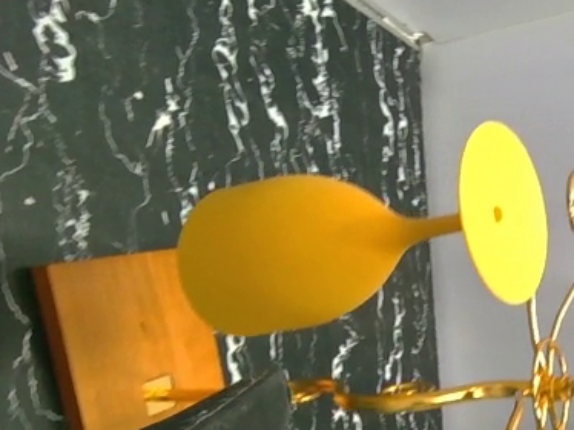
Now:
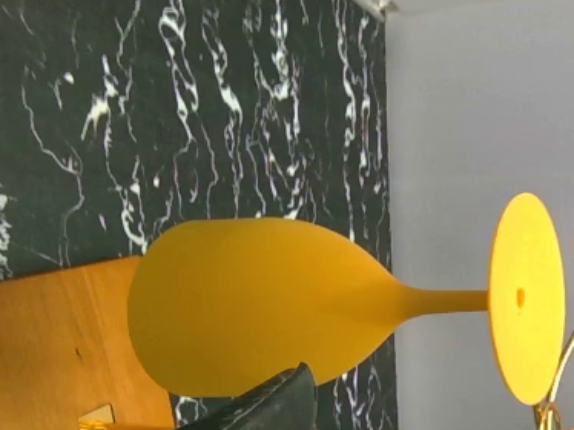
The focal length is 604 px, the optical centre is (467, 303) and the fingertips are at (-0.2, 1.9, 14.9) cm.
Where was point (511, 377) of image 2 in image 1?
[488, 274]
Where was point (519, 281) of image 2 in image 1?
[495, 200]
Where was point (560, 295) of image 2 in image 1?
[541, 214]
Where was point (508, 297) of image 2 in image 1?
[483, 212]
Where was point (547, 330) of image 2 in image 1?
[528, 249]
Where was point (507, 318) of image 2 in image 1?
[481, 224]
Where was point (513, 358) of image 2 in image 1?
[492, 265]
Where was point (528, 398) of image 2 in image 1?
[510, 298]
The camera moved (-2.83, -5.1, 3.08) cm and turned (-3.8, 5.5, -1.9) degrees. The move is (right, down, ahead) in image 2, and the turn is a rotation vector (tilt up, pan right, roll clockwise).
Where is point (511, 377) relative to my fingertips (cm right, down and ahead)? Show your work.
In image 1: (488, 274)
Lens distortion: small
Without the rotation = (488, 274) rotated by (3.8, -5.5, 1.9) degrees = (432, 233)
Parallax in y = 233 - 377 = -144 px
Pixels from centre = 233 - 303 = -70 px
Depth = (focal length × move down - pixels from centre × move ahead) / parallax = (604 × (-5.1) - (-70) × 3.08) / (-144) = (-3080.4 - (-215.6)) / (-144) = -2864.8 / (-144) = 19.9 cm
Right of the camera = (x - centre x) × depth / focal length = (511 - 467) × 19.9 / 604 = 1.4 cm
Down from the camera = (y - centre y) × depth / focal length = (377 - 303) × 19.9 / 604 = 2.4 cm
From the fingertips = (right, down, depth) - fingertips = (1.4, 2.4, 19.9) - (-0.2, 1.9, 14.9) = (1.6, 0.5, 5.0) cm
Between the fingers? no
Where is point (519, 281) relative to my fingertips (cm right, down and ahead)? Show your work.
In image 1: (495, 200)
Lens distortion: small
Without the rotation = (495, 200) rotated by (3.8, -5.5, 1.9) degrees = (441, 158)
Parallax in y = 158 - 281 = -123 px
Pixels from centre = 158 - 303 = -145 px
Depth = (focal length × move down - pixels from centre × move ahead) / parallax = (604 × (-5.1) - (-145) × 3.08) / (-123) = (-3080.4 - (-446.6)) / (-123) = -2633.8 / (-123) = 21.4 cm
Right of the camera = (x - centre x) × depth / focal length = (519 - 467) × 21.4 / 604 = 1.8 cm
Down from the camera = (y - centre y) × depth / focal length = (281 - 303) × 21.4 / 604 = -0.8 cm
From the fingertips = (right, down, depth) - fingertips = (1.8, -0.8, 21.4) - (-0.2, 1.9, 14.9) = (2.0, -2.7, 6.5) cm
Between the fingers? no
